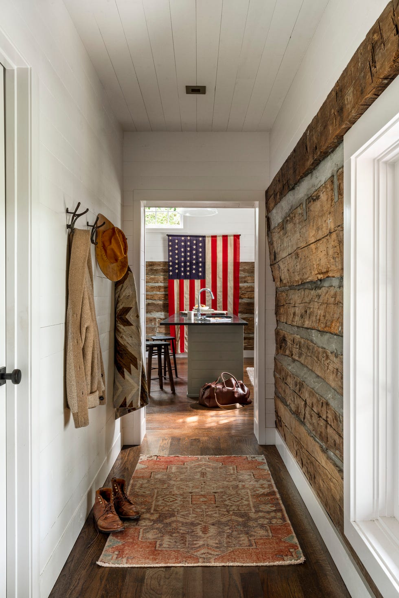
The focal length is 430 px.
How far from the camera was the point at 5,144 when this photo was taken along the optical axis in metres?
1.55

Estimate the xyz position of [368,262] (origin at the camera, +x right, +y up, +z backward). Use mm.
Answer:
(640, 139, -1629)

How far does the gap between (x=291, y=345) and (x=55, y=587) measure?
1.88m

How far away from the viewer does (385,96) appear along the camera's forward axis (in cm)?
135

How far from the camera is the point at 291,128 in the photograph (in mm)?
2787

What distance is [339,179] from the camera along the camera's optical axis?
6.01 feet

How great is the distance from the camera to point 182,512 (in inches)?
95.4

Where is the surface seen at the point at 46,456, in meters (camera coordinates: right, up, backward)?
(-0.63, -0.65, -1.77)

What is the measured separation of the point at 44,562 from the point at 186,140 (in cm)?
312

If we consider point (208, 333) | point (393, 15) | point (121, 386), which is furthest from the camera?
point (208, 333)

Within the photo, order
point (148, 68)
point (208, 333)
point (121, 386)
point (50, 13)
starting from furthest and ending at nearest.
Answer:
point (208, 333), point (121, 386), point (148, 68), point (50, 13)

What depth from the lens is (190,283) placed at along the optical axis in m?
8.09

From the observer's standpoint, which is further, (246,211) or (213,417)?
(246,211)

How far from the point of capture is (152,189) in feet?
11.9

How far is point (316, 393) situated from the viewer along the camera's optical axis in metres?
2.22

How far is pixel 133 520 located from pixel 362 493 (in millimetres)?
1286

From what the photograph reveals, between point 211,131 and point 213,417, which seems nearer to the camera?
point 211,131

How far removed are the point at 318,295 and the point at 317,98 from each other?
1001 millimetres

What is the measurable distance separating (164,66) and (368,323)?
1975mm

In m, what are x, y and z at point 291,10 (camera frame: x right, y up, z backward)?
(0.44, 1.39, -2.07)

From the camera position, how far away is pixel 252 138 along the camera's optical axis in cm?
364

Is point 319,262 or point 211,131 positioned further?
point 211,131

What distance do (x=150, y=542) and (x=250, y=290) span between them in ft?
20.6
